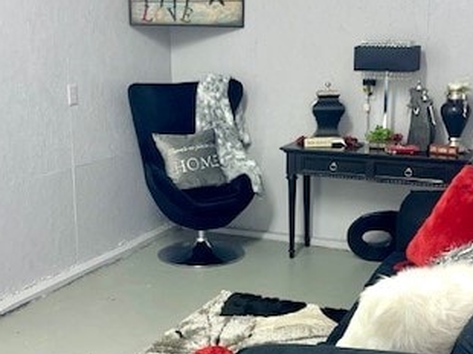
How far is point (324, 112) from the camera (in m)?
4.406
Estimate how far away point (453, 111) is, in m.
4.074
